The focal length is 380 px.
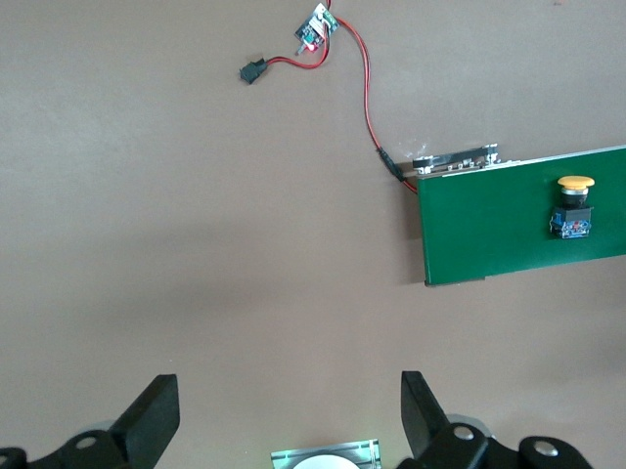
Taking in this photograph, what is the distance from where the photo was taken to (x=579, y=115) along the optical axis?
0.541 metres

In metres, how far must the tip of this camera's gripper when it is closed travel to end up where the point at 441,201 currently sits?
0.396

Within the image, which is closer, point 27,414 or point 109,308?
point 109,308

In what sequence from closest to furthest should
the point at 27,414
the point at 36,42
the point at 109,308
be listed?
1. the point at 36,42
2. the point at 109,308
3. the point at 27,414

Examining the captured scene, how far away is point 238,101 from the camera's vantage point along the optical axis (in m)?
0.528

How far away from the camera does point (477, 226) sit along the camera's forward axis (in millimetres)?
507

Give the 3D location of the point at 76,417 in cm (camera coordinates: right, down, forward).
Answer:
(-41.6, 31.2, 65.3)

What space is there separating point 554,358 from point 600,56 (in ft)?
1.550

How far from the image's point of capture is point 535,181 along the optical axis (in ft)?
1.619

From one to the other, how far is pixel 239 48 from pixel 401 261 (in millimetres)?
386

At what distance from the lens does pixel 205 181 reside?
0.556 metres

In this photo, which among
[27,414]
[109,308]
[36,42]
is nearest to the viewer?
[36,42]

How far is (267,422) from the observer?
663mm

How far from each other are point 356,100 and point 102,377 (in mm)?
608

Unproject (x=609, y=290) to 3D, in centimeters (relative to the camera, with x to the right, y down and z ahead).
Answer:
(47.8, 8.5, 61.1)

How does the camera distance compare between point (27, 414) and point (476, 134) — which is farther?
point (27, 414)

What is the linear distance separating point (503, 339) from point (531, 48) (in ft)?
1.464

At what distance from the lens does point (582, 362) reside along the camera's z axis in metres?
0.643

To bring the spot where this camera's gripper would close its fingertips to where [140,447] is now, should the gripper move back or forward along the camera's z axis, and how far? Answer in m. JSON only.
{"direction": "back", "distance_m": 0.047}

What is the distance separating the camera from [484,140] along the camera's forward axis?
548mm

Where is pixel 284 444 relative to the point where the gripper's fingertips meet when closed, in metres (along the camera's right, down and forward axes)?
(-0.047, 0.307, 0.512)

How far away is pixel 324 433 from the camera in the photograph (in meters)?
0.671

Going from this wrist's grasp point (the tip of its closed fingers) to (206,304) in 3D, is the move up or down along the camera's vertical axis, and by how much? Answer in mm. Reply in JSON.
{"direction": "down", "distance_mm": 43}

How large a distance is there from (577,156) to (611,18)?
0.665 ft

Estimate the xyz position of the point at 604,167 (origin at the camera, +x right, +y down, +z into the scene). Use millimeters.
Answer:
(377, -93, 490)
